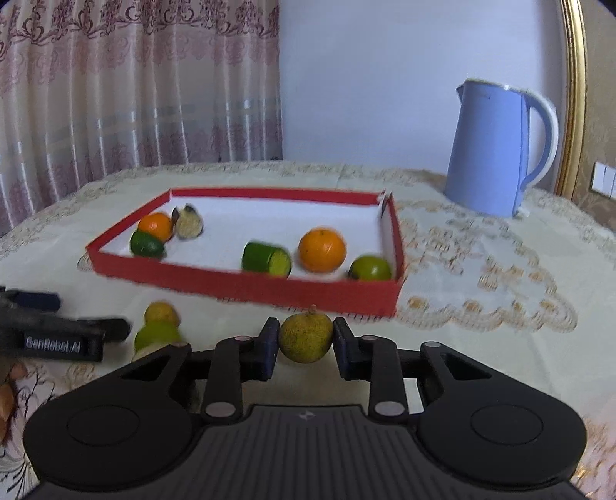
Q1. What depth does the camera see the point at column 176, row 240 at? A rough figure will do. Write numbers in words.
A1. Thirty-one centimetres.

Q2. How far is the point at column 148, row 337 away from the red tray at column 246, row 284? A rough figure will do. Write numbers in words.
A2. Nine centimetres.

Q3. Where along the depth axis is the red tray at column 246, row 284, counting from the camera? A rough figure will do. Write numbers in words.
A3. Twenty-one centimetres.

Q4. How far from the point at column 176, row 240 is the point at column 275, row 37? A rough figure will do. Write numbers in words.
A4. One hundred twenty-six centimetres.

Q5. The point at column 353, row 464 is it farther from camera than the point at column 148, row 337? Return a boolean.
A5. False

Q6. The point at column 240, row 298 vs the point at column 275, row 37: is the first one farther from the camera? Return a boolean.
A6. False

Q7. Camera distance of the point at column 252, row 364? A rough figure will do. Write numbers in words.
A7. Nine centimetres.

